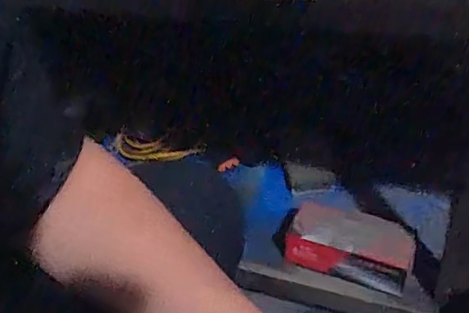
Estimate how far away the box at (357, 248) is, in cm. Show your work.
Endpoints: (288, 225), (413, 265)
True span: about 18.4 cm
Span in the image = sqrt((413 - 288)^2 + (265 - 225)^2) = 131 px
Focal length: about 530 px
Distance = focal length * true span / span in the image = 530 * 18.4 / 131 = 74.4 cm
